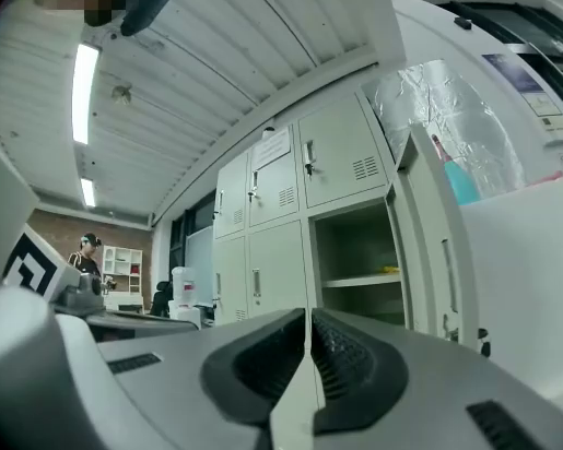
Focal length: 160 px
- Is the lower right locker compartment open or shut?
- It is open, with its door swung out to the right.
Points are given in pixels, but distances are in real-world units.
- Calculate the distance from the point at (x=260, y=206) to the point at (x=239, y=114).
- around 1.62 meters
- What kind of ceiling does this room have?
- A white, ridged ceiling with long strip lights
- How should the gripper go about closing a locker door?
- Push gently on the outer face near its free edge and swing it on its hinges until it is flush with the frame.
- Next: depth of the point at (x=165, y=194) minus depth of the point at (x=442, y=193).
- around 3.02 meters
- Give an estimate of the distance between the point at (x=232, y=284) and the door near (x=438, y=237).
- around 0.76 meters
